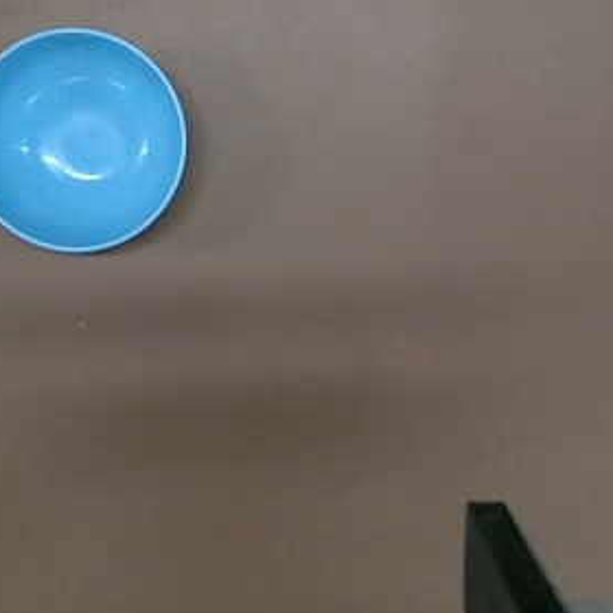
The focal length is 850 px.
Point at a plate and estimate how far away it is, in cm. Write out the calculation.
Pixel: (73, 119)
Endpoints: (75, 29), (75, 250)
Size in pixels = 250 - 29 = 221 px
True size ≈ 13.6 cm
Distance = focal length × true size / size in pixels = 850 × 13.6 / 221 = 52.3 cm
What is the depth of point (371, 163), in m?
0.56
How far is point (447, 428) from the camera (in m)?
0.58
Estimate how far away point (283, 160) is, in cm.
56.2
